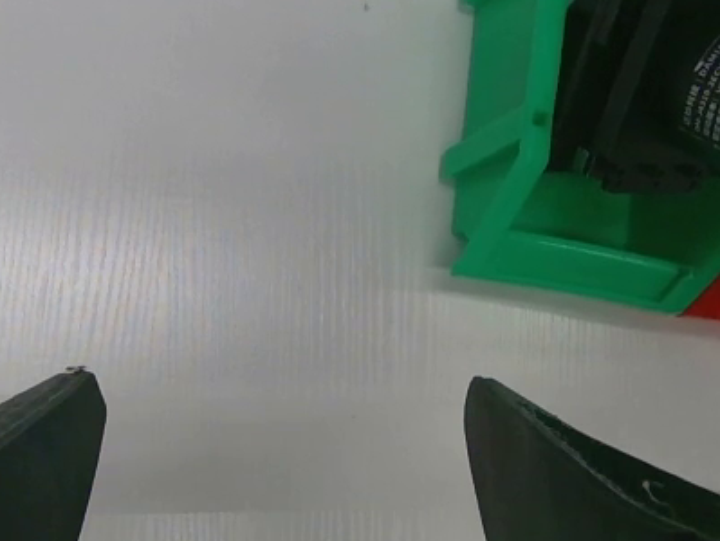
- How far from the camera would you say point (159, 105) is, in m? Number only.
= 0.306
- Let me know the depth of point (518, 377). [m] Number only.
= 0.349
- What's the z-distance of point (278, 78) from the camera, in m? Number only.
= 0.325
- distance from point (132, 208) to point (518, 377), in m? Number only.
= 0.198
- Distance of point (282, 516) from the lens, in m? Number only.
= 0.302
- Give the depth of point (643, 123) relative to the camera. [m] Number only.
= 0.273
